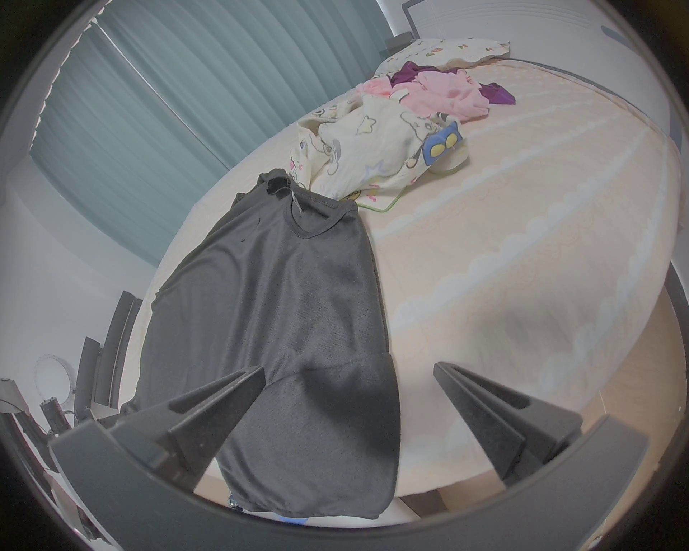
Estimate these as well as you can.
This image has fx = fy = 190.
Guess how far the spot at pixel <175, 257> is from the lens.
54.7 centimetres
ok so the spot at pixel <236, 277> and the spot at pixel <213, 353>, which one is further away from the camera in this shot
The spot at pixel <236, 277>
distance camera the spot at pixel <409, 292>
12.0 centimetres
What's the camera's distance to the spot at pixel <280, 356>?
13.0 centimetres
What's the range from the camera to the spot at pixel <299, 304>?
15.0 centimetres
Is the spot at pixel <435, 267> less than 22 centimetres out from the lens?
Yes
